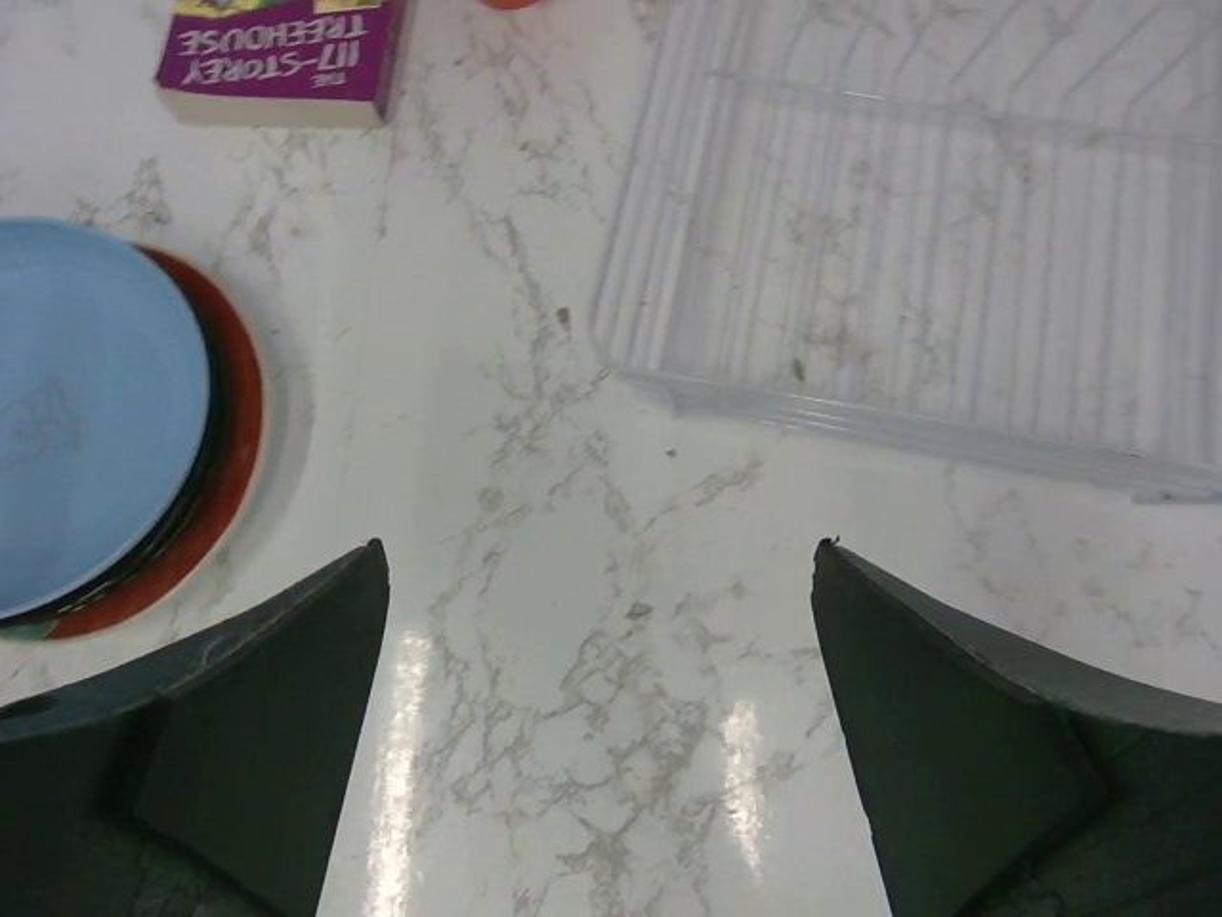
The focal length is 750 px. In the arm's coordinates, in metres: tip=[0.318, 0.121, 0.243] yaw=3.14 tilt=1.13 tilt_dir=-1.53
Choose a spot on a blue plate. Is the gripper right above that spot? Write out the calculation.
Blue plate: at (104, 358)
Spot straight below the gripper: (643, 623)
Gap right in the image ≈ -0.267 m
Gap up in the image ≈ 0.132 m
Image right, in the arm's axes = (cos(yaw), sin(yaw)) = (cos(3.14), sin(3.14)) = (-1.000, 0.002)
Image up, in the arm's axes = (-sin(yaw), cos(yaw)) = (-0.002, -1.000)
Move = gap right × image right + gap up × image up = -0.267 × (-1.000, 0.002) + 0.132 × (-0.002, -1.000) = (0.267, -0.133) m
Target = tip + move = (0.318, 0.121) + (0.267, -0.133) = (0.585, -0.012) m
Distance to move = √(0.267² + (-0.133)²) = 0.298 m
Lined up (within 0.02 m)? 0.298 ≥ 0.02, so no
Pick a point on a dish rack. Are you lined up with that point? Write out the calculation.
Dish rack: at (919, 224)
Spot straight below the gripper: (643, 623)
Gap right in the image ≈ 0.158 m
Gap up in the image ≈ 0.211 m
Image right, in the arm's axes = (cos(yaw), sin(yaw)) = (cos(3.14), sin(3.14)) = (-1.000, 0.002)
Image up, in the arm's axes = (-sin(yaw), cos(yaw)) = (-0.002, -1.000)
Move = gap right × image right + gap up × image up = 0.158 × (-1.000, 0.002) + 0.211 × (-0.002, -1.000) = (-0.158, -0.211) m
Target = tip + move = (0.318, 0.121) + (-0.158, -0.211) = (0.160, -0.090) m
Distance to move = √((-0.158)² + (-0.211)²) = 0.264 m
Lined up (within 0.02 m)? 0.264 ≥ 0.02, so no
